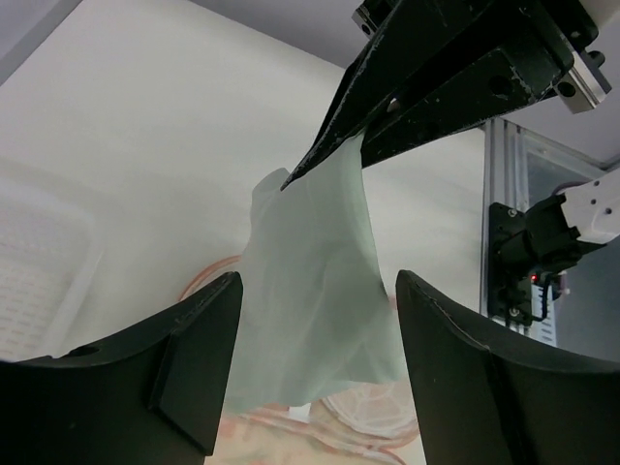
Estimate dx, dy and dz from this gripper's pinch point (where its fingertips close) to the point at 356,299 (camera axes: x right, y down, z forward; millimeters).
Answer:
(16, 8, 8)

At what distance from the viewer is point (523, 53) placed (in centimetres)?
11.3

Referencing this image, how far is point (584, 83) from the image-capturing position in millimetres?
125

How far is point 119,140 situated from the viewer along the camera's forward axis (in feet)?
1.604

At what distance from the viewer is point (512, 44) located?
0.368ft

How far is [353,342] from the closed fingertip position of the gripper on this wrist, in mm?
34

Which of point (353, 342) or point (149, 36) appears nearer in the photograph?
point (353, 342)

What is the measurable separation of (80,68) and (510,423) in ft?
2.080

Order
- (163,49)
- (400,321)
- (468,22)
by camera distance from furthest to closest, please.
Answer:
(163,49), (400,321), (468,22)

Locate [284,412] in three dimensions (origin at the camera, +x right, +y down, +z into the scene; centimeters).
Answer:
(-3.3, 19.3, 40.6)

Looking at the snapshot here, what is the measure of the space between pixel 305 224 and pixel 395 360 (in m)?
0.070

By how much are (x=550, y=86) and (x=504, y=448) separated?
0.105 m

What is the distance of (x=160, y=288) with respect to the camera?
42.9 centimetres

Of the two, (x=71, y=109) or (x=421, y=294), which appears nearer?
(x=421, y=294)

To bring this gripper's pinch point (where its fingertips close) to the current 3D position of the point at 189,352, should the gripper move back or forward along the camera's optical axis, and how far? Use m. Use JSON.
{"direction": "back", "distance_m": 0.057}

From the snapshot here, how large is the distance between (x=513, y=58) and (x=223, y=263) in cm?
39.7

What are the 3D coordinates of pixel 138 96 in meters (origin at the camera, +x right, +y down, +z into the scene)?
(-0.248, -0.191, 0.526)

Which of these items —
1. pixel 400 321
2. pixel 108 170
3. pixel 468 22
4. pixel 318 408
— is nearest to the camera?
pixel 468 22

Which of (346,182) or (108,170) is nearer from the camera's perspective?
(346,182)

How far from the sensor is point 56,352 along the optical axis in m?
0.373

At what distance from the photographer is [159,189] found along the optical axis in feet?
1.567

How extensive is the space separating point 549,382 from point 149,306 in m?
0.431

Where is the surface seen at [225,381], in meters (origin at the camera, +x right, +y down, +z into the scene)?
(-0.030, 0.049, 0.125)

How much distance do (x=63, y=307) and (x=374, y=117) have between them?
0.391m

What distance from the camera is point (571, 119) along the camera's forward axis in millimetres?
712

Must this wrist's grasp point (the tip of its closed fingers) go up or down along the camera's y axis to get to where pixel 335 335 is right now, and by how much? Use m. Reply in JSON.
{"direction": "down", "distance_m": 0.025}

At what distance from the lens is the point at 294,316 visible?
176 millimetres
